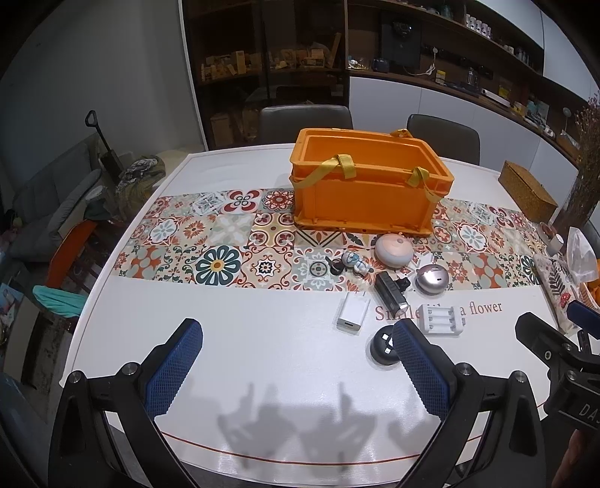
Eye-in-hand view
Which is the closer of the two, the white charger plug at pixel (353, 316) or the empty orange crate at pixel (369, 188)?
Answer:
The white charger plug
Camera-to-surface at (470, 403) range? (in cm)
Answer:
4.7 centimeters
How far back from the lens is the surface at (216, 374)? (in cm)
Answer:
28.4 centimeters
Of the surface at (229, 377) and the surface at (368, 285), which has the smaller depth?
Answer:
The surface at (229, 377)
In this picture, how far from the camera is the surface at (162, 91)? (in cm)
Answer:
117.5 centimeters
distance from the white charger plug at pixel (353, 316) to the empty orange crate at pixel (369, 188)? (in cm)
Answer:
21.4 centimeters
